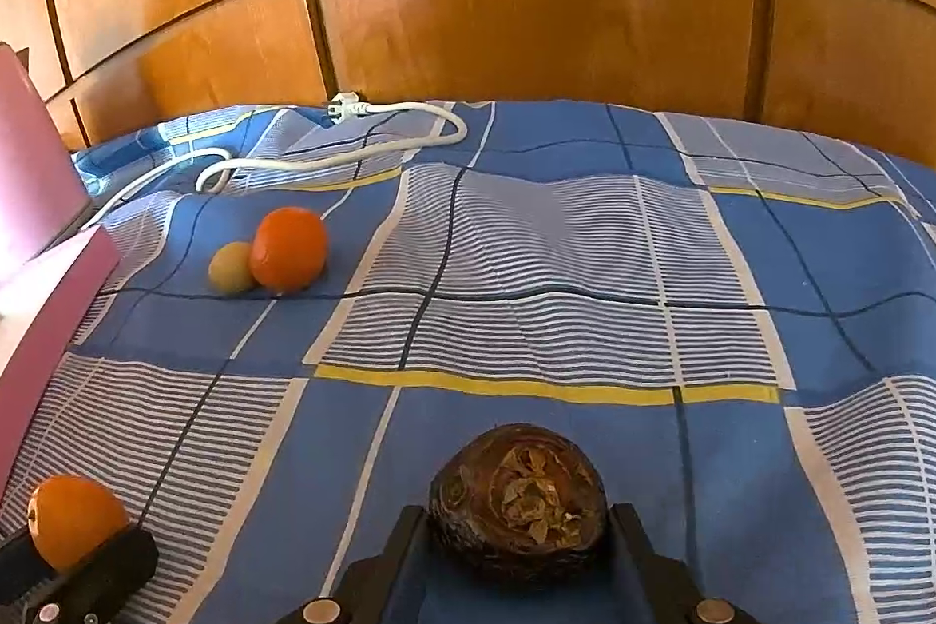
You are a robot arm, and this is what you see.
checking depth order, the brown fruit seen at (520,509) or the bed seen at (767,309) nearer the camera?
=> brown fruit
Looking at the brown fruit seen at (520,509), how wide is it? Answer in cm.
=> 4.0
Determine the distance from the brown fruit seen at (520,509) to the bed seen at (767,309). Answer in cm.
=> 13.5
